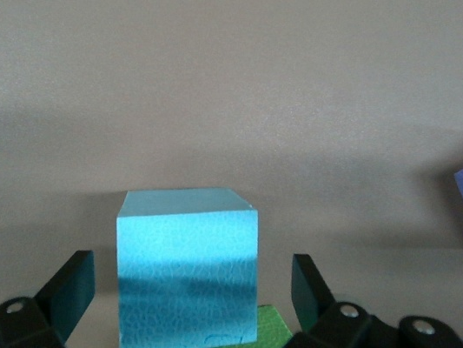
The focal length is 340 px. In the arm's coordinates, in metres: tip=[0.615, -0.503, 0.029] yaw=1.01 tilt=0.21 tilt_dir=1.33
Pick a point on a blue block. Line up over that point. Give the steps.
Blue block: pixel (187, 266)
Where the gripper would land: (193, 270)
Gap right in the image ~ -0.006 m
Gap up in the image ~ 0.014 m
Image right, in the arm's axes = (cos(yaw), sin(yaw)) = (cos(1.01), sin(1.01)) = (0.532, 0.847)
Image up, in the arm's axes = (-sin(yaw), cos(yaw)) = (-0.847, 0.532)
Move = gap right * image right + gap up * image up = -0.006 * (0.532, 0.847) + 0.014 * (-0.847, 0.532) = (-0.015, 0.002) m
New position = tip + move = (0.615, -0.503) + (-0.015, 0.002) = (0.600, -0.501) m
Length of the move = sqrt((-0.015)**2 + 0.002**2) = 0.015 m
Lined up already (within 0.02 m)? 0.015 < 0.02, so yes
